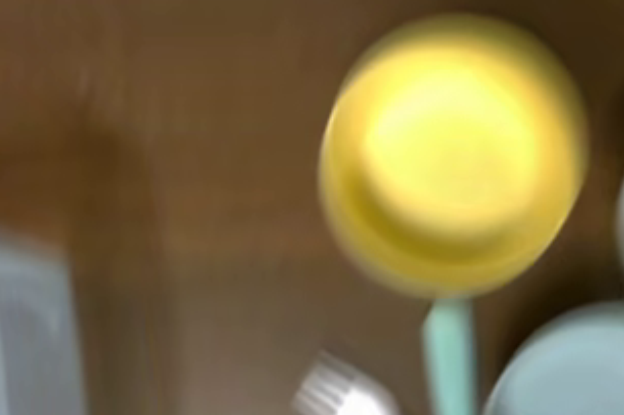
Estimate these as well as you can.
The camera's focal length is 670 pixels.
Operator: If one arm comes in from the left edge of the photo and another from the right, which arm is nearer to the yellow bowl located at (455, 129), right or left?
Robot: right
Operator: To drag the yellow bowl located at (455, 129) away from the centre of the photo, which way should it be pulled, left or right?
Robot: right
